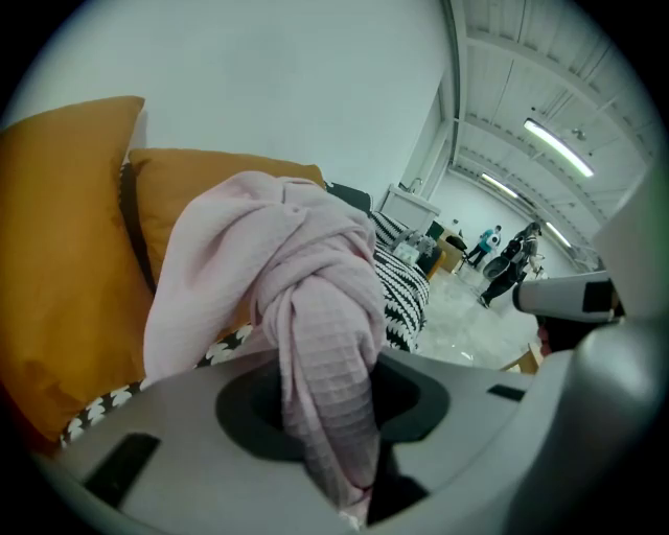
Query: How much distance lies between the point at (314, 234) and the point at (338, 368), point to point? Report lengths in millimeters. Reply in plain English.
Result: Somewhere around 78 millimetres.
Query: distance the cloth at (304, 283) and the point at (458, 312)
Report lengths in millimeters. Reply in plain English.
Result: My estimate is 1950 millimetres.
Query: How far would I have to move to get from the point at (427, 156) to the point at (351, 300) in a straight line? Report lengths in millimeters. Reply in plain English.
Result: Roughly 3326 millimetres in a straight line.
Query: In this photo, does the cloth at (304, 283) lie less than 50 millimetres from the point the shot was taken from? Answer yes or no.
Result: no
